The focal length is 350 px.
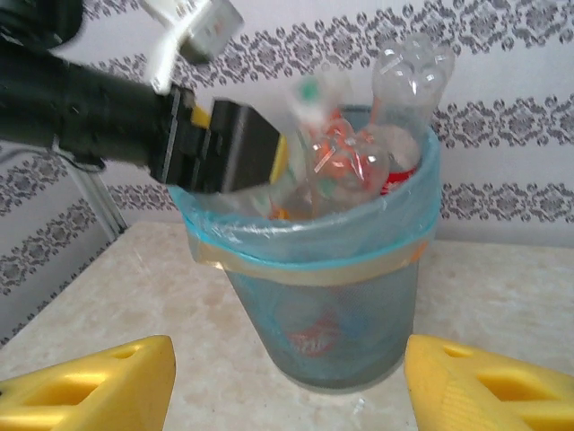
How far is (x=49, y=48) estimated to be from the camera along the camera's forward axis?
19.5cm

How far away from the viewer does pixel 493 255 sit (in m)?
0.568

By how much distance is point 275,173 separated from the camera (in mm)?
257

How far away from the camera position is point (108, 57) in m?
0.639

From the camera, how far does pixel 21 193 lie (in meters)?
0.715

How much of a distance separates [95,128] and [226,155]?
80 millimetres

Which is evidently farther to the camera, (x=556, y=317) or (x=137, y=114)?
(x=556, y=317)

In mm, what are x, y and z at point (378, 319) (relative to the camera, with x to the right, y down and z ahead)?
(92, 101, 356)

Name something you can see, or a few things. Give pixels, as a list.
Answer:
- upturned clear bottle [412,67]

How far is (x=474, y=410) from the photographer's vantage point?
0.199ft

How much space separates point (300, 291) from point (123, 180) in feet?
2.188

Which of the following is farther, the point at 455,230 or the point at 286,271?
the point at 455,230

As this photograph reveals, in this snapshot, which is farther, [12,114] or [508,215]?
[508,215]

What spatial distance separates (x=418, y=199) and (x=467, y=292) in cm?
31.7

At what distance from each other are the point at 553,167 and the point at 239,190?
501mm

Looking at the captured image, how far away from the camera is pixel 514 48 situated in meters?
0.440

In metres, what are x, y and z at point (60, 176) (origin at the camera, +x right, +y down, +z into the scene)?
(-0.512, -0.097, 0.790)

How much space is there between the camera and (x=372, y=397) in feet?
1.402
